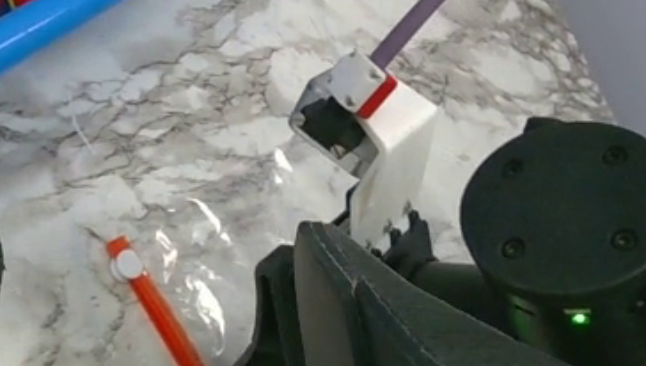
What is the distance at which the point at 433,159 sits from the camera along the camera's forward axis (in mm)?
608

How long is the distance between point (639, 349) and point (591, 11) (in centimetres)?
68.9

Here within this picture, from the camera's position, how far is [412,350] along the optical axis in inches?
3.49

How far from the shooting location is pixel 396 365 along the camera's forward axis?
89 millimetres

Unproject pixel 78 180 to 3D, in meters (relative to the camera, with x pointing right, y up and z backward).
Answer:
(-0.134, 0.001, -0.406)

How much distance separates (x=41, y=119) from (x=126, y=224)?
0.246ft

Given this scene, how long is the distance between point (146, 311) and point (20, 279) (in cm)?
7.0

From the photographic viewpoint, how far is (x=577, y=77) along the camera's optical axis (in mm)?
796

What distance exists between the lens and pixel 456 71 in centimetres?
67.0

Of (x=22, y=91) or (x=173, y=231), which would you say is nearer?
(x=22, y=91)

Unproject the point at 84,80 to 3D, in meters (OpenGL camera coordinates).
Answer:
(-0.139, 0.060, -0.431)

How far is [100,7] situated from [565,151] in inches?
7.29

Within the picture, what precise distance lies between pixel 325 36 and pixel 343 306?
19.12 inches

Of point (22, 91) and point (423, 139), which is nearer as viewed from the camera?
point (423, 139)

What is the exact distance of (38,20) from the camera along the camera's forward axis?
0.277 metres

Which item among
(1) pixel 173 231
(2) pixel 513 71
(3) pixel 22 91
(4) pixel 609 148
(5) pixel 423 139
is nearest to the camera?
(4) pixel 609 148

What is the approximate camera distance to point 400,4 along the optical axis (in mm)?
658

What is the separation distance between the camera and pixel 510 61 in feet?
2.394

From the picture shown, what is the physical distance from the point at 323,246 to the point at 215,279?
31.8 centimetres

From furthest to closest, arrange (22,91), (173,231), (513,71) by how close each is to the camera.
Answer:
(513,71) > (173,231) > (22,91)

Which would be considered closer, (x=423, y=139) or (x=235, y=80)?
(x=423, y=139)

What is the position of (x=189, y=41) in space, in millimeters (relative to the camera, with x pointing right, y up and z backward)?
(-88, 93, -494)

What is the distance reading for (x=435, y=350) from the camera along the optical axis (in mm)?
89
